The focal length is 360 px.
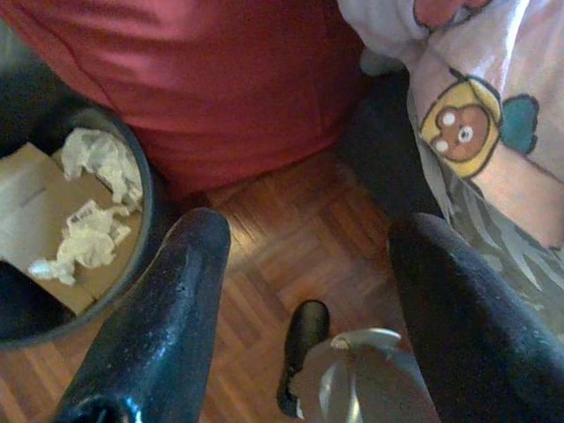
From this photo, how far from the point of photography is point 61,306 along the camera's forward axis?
514 mm

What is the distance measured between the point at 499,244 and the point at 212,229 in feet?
1.341

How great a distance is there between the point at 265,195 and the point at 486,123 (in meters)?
0.434

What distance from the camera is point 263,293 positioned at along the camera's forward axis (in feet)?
2.115

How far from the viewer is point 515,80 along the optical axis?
0.901 ft

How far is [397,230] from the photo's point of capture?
10.0 centimetres

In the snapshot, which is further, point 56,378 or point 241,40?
point 56,378

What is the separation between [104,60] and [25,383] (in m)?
0.609

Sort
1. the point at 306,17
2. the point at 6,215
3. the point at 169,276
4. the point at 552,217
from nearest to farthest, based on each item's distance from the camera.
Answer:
the point at 169,276, the point at 552,217, the point at 306,17, the point at 6,215

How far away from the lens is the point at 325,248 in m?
0.661

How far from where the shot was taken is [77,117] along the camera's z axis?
0.471 meters

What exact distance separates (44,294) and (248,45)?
462 millimetres

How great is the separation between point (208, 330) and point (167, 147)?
430 mm

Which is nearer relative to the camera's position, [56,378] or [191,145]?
[191,145]

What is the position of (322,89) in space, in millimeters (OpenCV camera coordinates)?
(57, -169, 494)

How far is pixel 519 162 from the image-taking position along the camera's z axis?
287mm

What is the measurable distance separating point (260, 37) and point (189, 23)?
7.6 cm

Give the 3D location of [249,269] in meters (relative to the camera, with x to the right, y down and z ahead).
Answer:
(-0.059, 0.107, 0.650)

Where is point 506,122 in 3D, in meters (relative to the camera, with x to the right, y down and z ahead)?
(0.183, -0.071, 0.286)

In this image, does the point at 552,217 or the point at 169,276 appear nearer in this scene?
the point at 169,276

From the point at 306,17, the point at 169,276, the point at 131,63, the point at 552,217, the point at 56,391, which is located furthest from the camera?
the point at 56,391

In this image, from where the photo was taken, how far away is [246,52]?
351 mm

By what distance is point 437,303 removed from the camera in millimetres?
74
